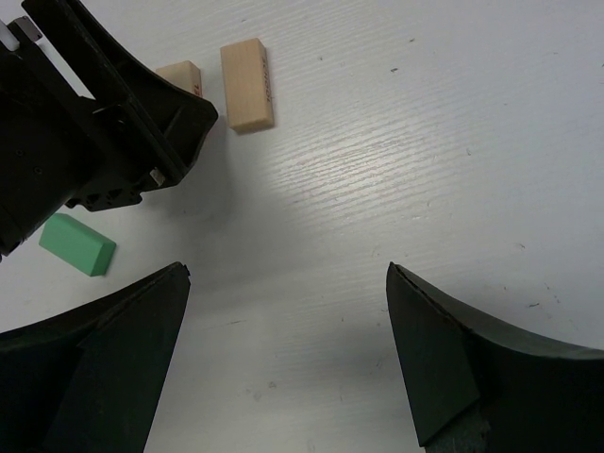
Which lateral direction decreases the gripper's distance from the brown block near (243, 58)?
left
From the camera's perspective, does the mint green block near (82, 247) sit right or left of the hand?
left
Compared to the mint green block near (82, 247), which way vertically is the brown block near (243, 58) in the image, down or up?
up
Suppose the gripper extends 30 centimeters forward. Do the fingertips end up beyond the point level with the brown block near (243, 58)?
yes
